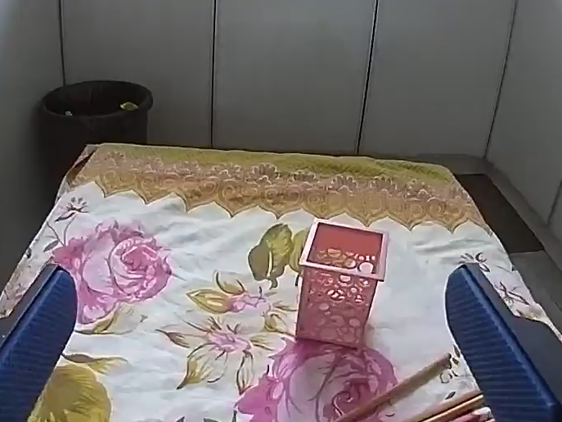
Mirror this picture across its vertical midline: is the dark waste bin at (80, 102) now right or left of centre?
right
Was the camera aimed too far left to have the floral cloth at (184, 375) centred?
no
